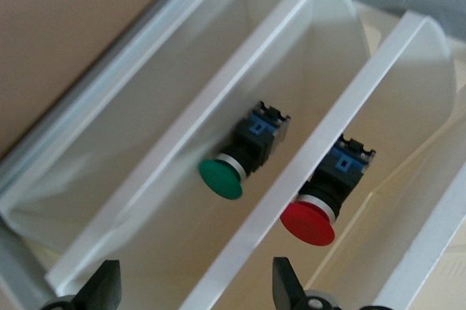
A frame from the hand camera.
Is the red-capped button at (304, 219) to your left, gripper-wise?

no

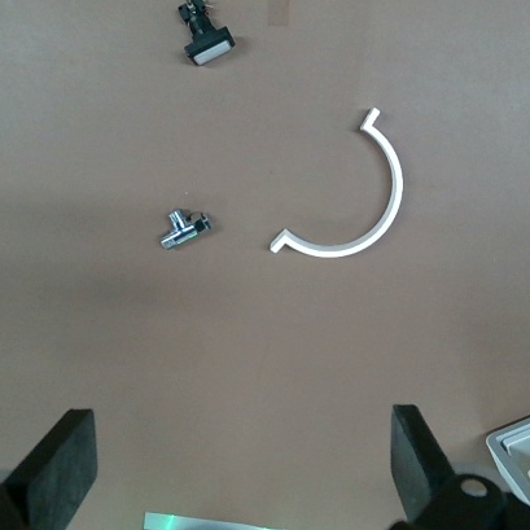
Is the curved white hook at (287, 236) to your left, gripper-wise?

no

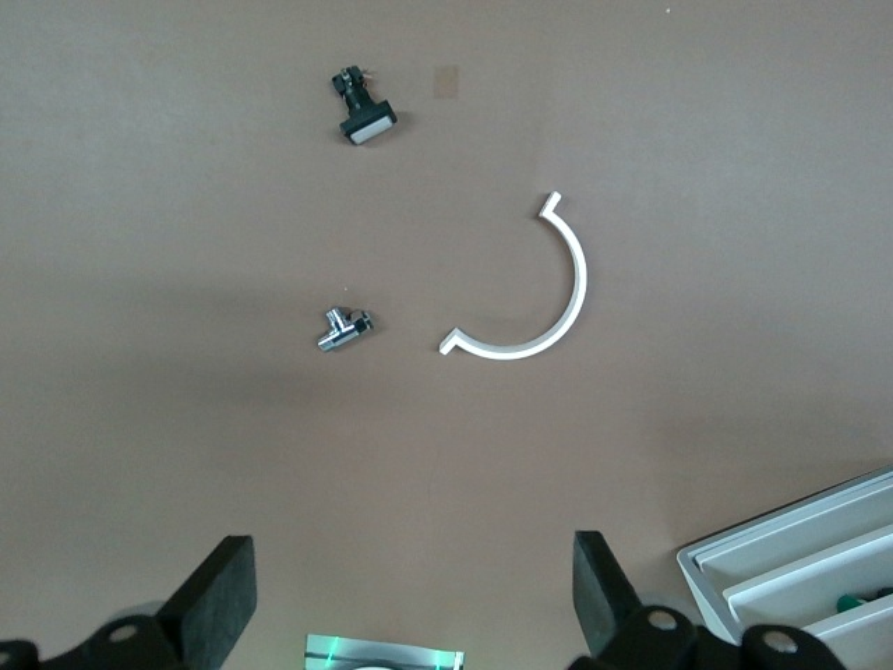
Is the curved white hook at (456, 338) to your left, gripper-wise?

no

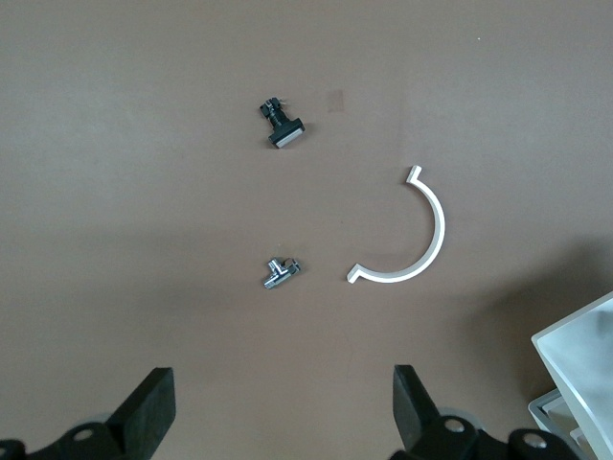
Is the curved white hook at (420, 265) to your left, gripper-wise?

no

